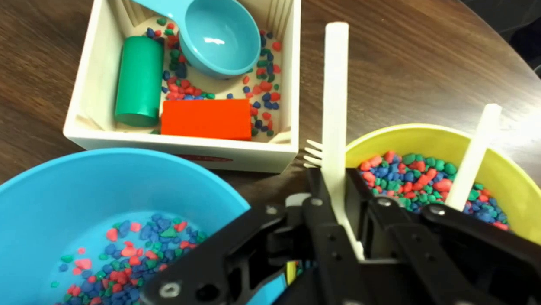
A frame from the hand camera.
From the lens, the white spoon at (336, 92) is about 15.2 cm away.
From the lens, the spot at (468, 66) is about 29.7 cm away.
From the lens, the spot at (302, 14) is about 28.8 cm away.
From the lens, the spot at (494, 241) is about 10.1 cm away.
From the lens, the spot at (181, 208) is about 21.5 cm away.
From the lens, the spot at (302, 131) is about 25.9 cm away.
